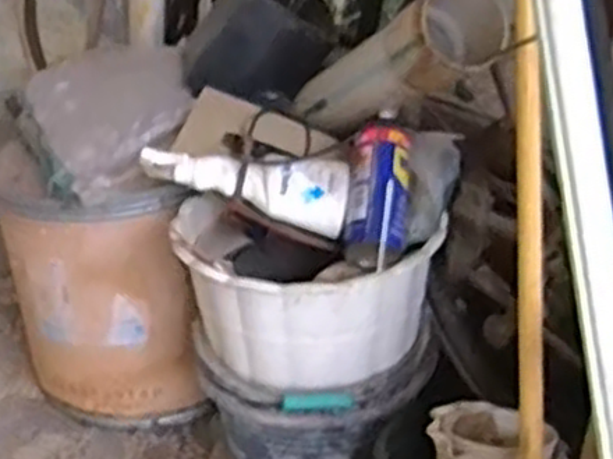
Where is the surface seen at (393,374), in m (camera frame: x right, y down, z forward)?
(0.101, 0.169, 1.100)

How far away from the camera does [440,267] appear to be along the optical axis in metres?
1.147

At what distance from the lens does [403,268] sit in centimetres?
103.6

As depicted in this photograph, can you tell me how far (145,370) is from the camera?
136.6 centimetres

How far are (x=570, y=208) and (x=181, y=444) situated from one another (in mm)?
875

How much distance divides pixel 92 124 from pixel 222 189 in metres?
0.270

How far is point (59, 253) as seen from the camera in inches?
51.26

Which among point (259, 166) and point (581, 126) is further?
point (259, 166)

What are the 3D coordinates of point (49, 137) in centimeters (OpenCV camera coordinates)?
(-35.5, -12.7, 125.5)

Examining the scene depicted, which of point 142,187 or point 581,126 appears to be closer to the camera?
point 581,126

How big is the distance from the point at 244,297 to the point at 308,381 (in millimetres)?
135

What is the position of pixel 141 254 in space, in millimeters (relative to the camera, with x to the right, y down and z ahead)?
(-231, 35, 1284)

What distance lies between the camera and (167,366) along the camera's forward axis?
136.3 centimetres

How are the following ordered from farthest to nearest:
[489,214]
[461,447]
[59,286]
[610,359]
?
[59,286] > [489,214] > [461,447] > [610,359]

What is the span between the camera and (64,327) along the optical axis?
134.9 cm

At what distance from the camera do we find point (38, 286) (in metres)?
1.335

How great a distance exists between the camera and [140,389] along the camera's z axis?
1.385 meters

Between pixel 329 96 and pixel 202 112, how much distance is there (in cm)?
16.1

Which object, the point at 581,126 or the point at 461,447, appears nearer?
the point at 581,126

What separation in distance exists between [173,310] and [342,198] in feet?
1.230

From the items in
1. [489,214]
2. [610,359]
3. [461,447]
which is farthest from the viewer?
[489,214]

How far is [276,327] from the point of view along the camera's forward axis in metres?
1.027

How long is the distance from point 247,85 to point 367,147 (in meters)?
0.242
